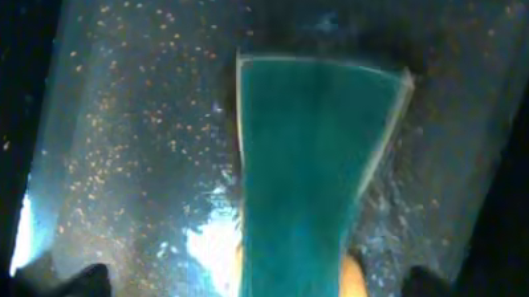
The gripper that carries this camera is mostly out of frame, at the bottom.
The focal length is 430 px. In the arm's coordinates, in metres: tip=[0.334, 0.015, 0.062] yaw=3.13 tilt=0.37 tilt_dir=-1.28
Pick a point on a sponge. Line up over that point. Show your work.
Sponge: at (313, 174)
Going straight down, the gripper lands at: (274, 206)
Gap right in the image ≈ 0.014 m
Gap up in the image ≈ 0.019 m
Image right, in the arm's axes = (cos(yaw), sin(yaw)) = (cos(3.13), sin(3.13)) = (-1.000, 0.012)
Image up, in the arm's axes = (-sin(yaw), cos(yaw)) = (-0.012, -1.000)
Move = gap right × image right + gap up × image up = 0.014 × (-1.000, 0.012) + 0.019 × (-0.012, -1.000) = (-0.014, -0.019) m
Goal = tip + move = (0.334, 0.015) + (-0.014, -0.019) = (0.320, -0.004) m
Distance to move = √((-0.014)² + (-0.019)²) = 0.024 m
Already lined up (within 0.02 m)? 0.024 ≥ 0.02, so no
